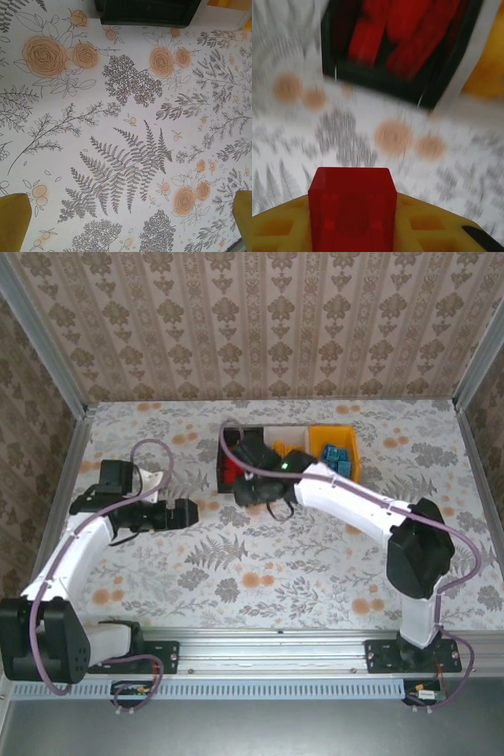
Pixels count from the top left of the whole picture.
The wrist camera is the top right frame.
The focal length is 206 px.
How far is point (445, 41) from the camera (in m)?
0.20
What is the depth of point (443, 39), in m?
0.21
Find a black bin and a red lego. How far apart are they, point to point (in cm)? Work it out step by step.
Black bin: at (383, 85), depth ≈ 20.1 cm
Red lego: at (352, 201), depth ≈ 7.0 cm
Offset in the image plane ≈ 7.3 cm
Depth offset = 20.1 - 7.0 = 13.1 cm
Total distance = √(offset in the image plane² + depth offset²) = √(7.3² + 13.1²) = 15.0 cm
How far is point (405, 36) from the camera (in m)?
0.21
